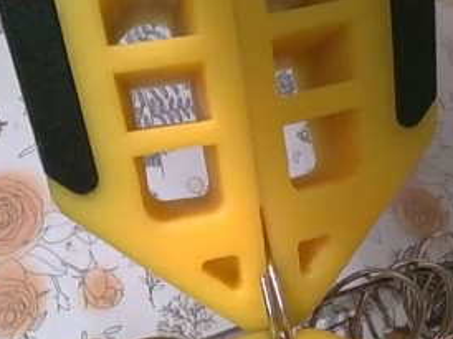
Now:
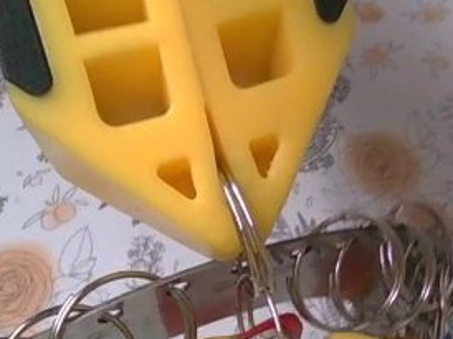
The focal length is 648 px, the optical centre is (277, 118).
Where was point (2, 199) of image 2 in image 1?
[1, 123]
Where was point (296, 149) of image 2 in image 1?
moved
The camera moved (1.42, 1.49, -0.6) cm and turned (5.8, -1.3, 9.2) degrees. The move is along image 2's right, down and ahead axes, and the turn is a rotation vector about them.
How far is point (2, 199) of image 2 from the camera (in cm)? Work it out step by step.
Match in image 1: (1, 123)
Lens distortion: small
Corrected for the turn = (1, 123) rotated by (-5.8, 1.3, -9.2) degrees = (25, 231)
Shift in y = 231 - 199 = 32 px
Pixels from centre = 231 - 118 = 113 px
Depth = (focal length * move down - pixels from centre * move ahead) / shift = (648 * 1.49 - 113 * (-0.6)) / 32 = (965.52 - (-67.8)) / 32 = 1033.32 / 32 = 32.3 cm
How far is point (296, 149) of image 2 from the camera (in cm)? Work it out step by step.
Match in image 1: it moved, so can't triangulate
Estimated depth ~ 9.7 cm
